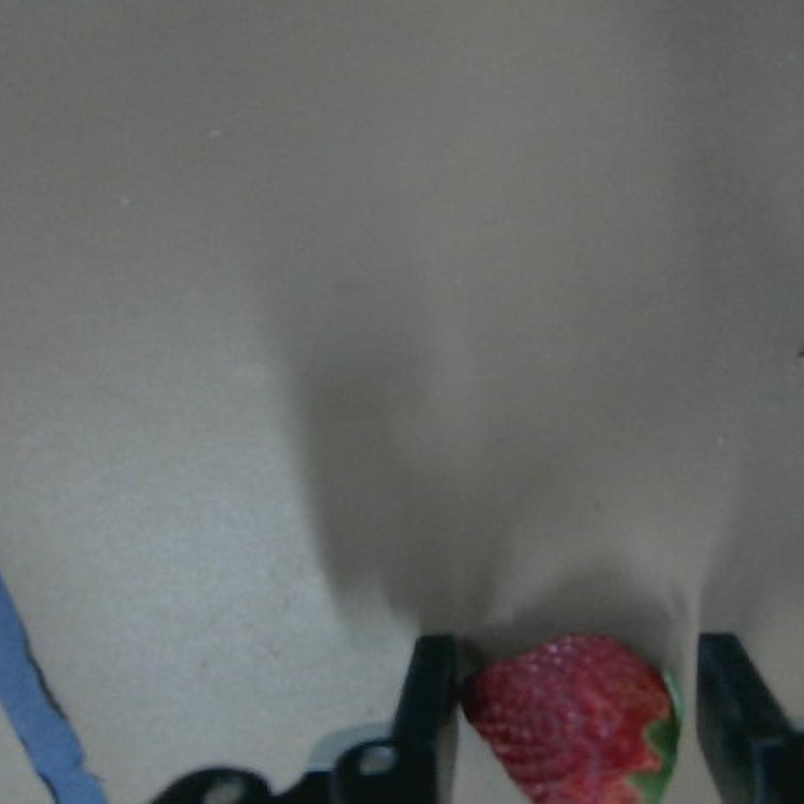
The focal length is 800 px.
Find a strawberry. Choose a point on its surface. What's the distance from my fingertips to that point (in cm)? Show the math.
Where the fingertips would meet: pixel (575, 681), depth ≈ 16.0 cm
Strawberry: pixel (575, 713), depth ≈ 13.8 cm
Forward = object depth - fingertip depth = 13.8 - 16.0 = -2.2 cm
Right of the fingertips ≈ -0.2 cm
Down from the fingertips ≈ -0.3 cm
Distance = √(forward² + right² + down²) = √((-2.2)² + (-0.2)² + (-0.3)²) = 2.2 cm
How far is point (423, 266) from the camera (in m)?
0.132
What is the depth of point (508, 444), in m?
0.141
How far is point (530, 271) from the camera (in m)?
0.134
